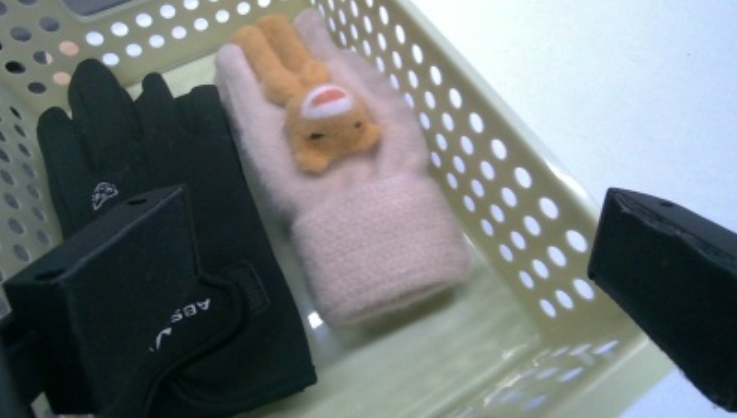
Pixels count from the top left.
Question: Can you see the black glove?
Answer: yes

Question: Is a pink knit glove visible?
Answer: yes

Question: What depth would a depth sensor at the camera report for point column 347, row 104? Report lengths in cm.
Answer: 17.8 centimeters, roughly.

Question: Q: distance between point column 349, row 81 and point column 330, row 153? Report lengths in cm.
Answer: Around 4.7 centimeters, point to point.

